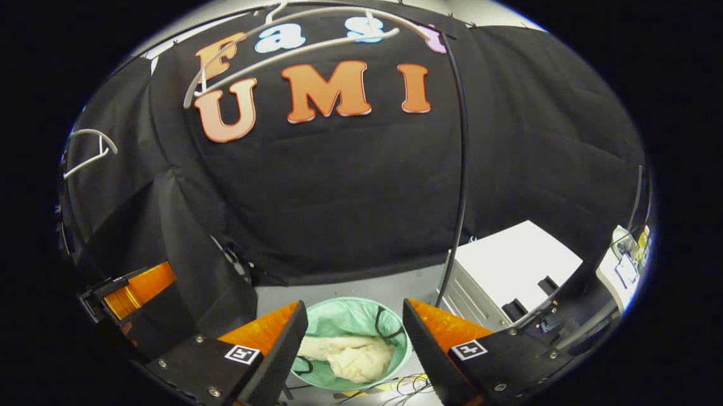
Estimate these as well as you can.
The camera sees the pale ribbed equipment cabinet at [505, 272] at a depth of 50 cm.
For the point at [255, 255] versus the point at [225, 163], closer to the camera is the point at [225, 163].
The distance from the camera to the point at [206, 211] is 80 cm.
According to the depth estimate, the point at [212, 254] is 81 cm from the camera.
